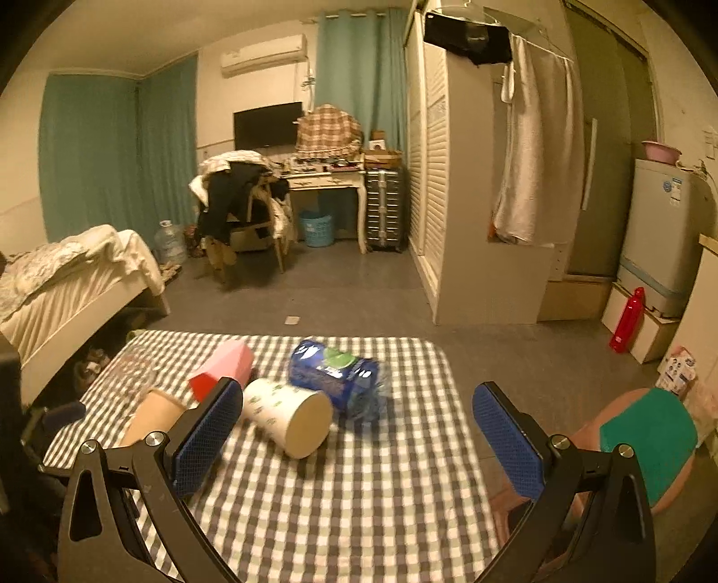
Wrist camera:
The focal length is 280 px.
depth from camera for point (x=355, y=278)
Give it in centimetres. 187.9 centimetres
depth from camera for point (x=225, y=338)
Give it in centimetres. 42.9 centimetres
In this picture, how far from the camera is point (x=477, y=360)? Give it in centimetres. 110.8 centimetres
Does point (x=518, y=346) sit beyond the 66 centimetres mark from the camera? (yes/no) Yes
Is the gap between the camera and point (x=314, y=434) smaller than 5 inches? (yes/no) No
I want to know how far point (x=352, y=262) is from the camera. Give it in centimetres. 215.1 centimetres
